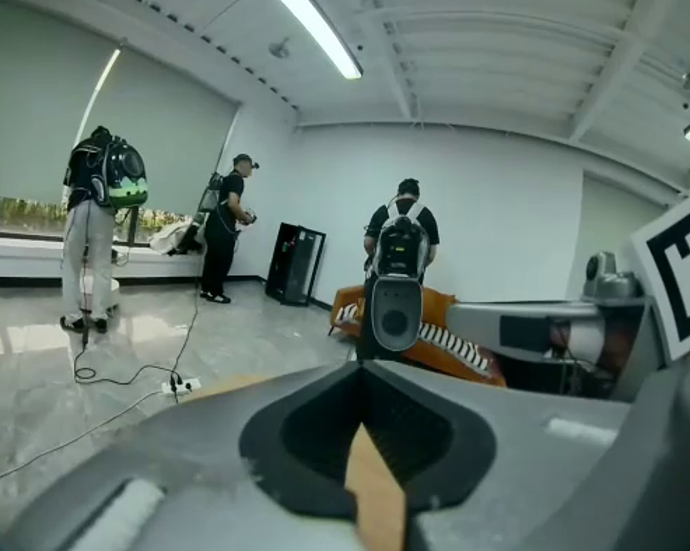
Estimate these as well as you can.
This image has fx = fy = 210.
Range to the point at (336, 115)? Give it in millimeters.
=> approximately 2492 mm
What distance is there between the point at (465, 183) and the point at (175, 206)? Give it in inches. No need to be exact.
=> approximately 132 in
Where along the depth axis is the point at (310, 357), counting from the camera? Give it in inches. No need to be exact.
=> approximately 66 in
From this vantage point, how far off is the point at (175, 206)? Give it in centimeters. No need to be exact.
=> approximately 211 cm
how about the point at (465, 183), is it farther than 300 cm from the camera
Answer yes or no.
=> no
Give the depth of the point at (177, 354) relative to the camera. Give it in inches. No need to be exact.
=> approximately 47 in
